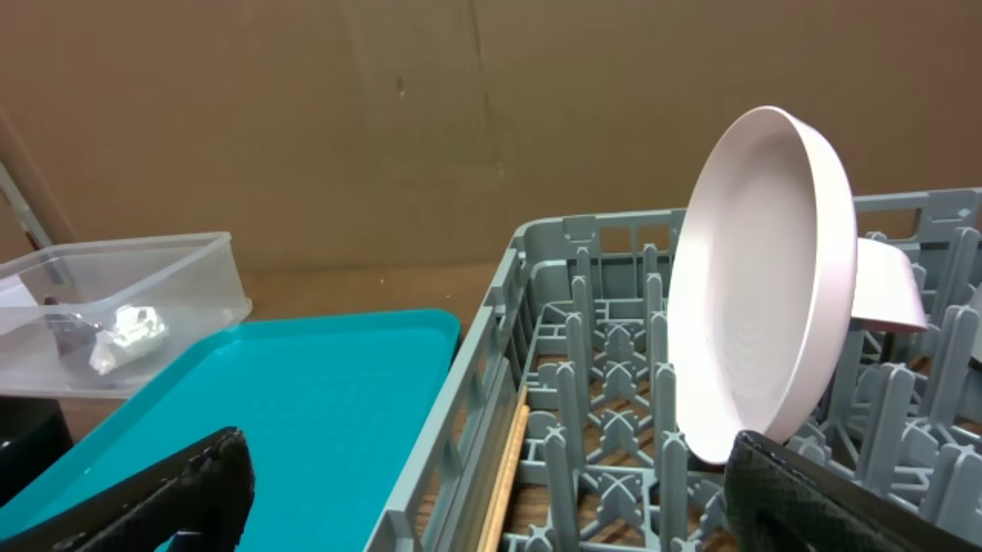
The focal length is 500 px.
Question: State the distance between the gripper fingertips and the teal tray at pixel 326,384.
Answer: 0.402 m

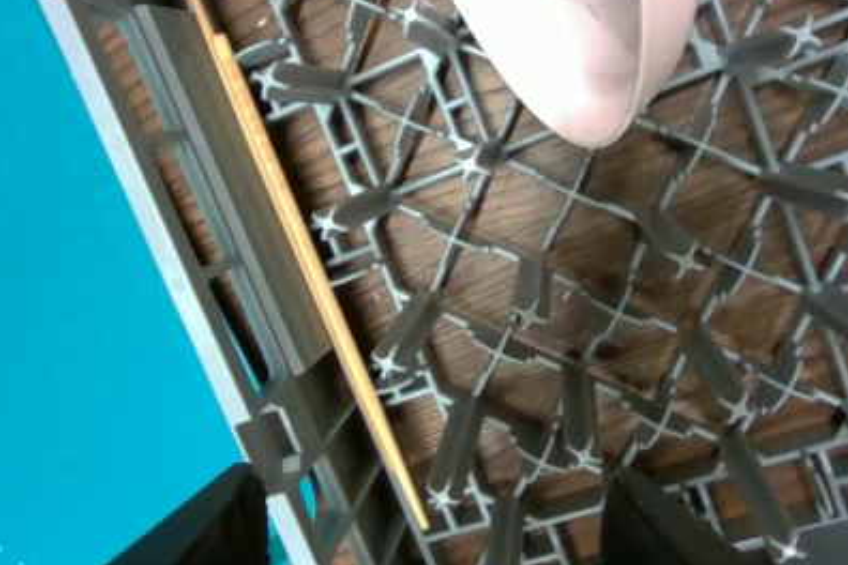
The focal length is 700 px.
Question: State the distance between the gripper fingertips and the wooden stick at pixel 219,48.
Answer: 0.250 m

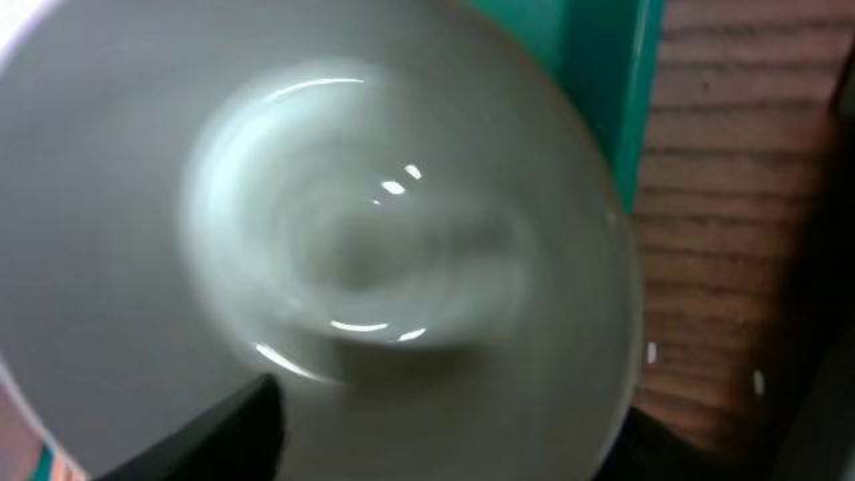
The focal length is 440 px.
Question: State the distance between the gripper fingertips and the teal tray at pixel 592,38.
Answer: 0.085 m

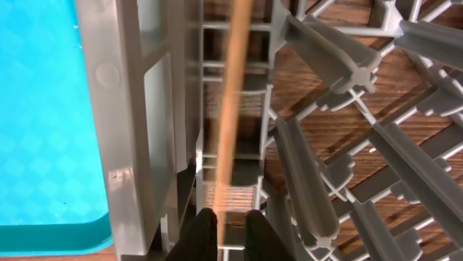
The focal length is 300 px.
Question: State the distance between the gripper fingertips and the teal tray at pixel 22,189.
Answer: 0.178 m

